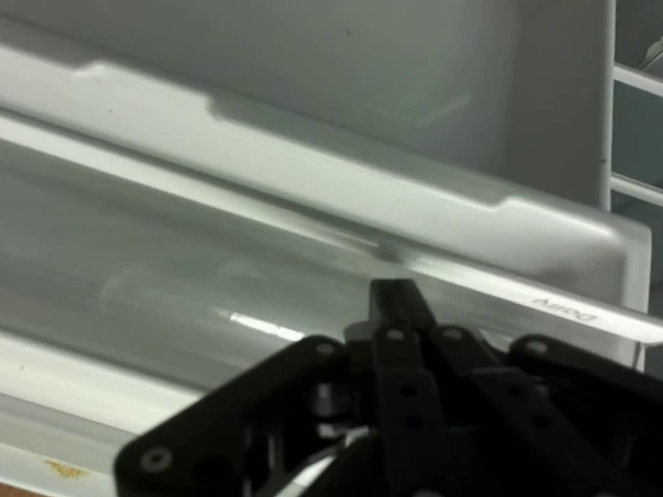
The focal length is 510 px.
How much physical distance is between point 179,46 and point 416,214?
21.6cm

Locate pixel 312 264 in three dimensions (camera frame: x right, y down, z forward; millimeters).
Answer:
(-11, 9, 286)

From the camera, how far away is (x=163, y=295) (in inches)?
10.49

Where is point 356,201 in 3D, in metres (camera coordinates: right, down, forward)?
(0.012, -0.023, 0.248)

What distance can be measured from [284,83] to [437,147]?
11.7cm

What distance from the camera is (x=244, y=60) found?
35.3 centimetres

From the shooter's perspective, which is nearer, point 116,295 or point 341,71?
point 116,295

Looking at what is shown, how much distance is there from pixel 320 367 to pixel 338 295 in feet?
0.56

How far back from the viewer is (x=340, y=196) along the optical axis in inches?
9.76

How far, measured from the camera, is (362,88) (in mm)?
368

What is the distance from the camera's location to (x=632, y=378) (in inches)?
4.42

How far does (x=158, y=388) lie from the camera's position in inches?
7.42

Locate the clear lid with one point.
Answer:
[130, 241]

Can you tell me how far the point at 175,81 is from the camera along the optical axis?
20.7 centimetres

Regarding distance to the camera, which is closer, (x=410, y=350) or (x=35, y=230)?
(x=410, y=350)

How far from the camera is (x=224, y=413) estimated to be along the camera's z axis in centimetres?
9.7

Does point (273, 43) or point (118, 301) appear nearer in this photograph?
point (118, 301)

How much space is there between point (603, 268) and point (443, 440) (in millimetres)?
176
